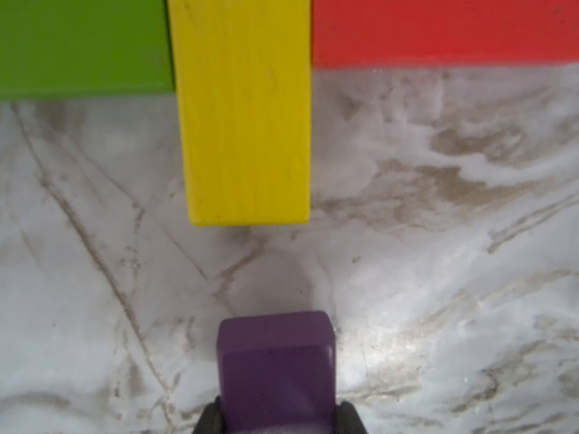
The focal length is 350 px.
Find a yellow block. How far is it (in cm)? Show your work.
Location: (244, 65)
Opposite edges: (174, 66), (311, 66)
Size in the image = 311 - 174 = 137 px
Physical size: about 2.8 cm
Distance from the camera = focal length * physical size / size in the image = 350 * 2.8 / 137 = 7.2 cm
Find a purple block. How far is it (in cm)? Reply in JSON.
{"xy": [274, 358], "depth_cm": 8.4}
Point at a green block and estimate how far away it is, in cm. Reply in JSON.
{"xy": [18, 7], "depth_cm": 6.9}
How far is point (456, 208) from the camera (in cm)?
9.4
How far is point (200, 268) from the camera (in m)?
0.100
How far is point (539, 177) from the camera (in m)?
0.091
